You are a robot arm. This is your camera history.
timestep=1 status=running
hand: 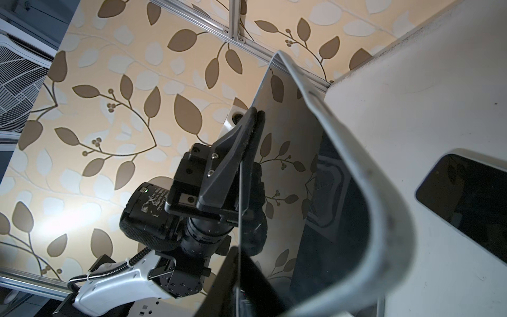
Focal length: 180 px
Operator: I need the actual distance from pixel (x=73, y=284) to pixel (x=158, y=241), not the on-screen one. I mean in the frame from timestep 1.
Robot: About 0.228 meters.
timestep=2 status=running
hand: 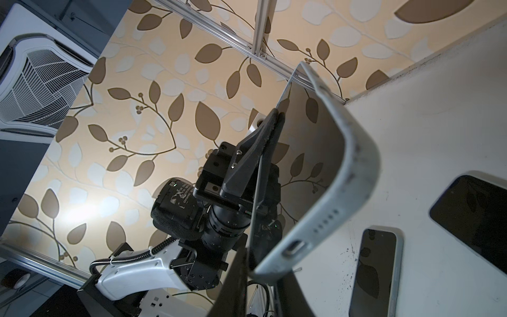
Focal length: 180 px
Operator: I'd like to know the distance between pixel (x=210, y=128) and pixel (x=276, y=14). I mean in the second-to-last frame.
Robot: They're about 0.422 meters apart.
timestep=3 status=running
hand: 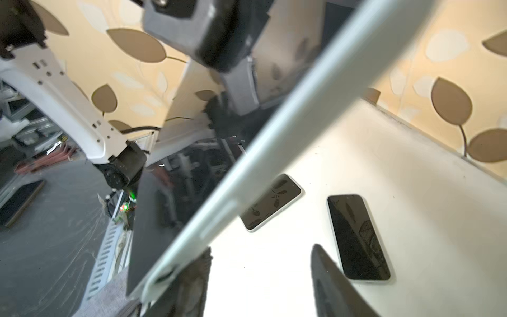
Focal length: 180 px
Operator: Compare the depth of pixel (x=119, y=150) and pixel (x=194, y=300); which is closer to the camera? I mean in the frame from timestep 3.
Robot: Closer: pixel (x=194, y=300)
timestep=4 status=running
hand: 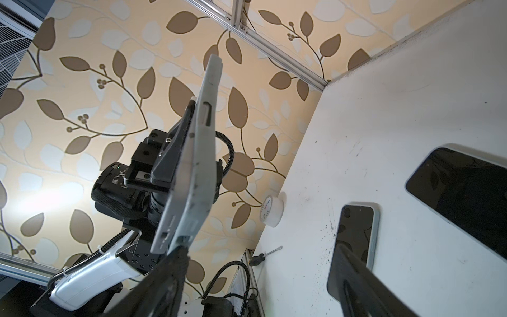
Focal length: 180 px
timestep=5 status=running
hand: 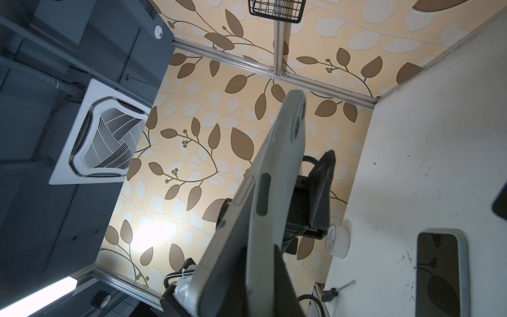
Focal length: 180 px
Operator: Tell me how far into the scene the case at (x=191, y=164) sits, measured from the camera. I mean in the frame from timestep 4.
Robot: That's 0.078 meters.
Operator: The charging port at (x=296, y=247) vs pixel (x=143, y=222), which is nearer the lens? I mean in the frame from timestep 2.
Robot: The nearer one is the charging port at (x=296, y=247).
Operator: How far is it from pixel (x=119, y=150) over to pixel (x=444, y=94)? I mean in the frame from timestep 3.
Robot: My estimate is 0.760 meters.
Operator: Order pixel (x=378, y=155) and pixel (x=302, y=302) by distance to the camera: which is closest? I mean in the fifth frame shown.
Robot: Pixel (x=378, y=155) is closest.
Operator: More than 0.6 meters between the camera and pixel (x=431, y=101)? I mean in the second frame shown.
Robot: no
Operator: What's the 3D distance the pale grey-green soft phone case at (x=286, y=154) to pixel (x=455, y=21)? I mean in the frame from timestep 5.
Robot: About 0.550 meters apart.
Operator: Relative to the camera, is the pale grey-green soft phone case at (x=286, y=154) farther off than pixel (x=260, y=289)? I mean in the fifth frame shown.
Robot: yes
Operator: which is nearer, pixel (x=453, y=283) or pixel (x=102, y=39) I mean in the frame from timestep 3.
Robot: That's pixel (x=453, y=283).
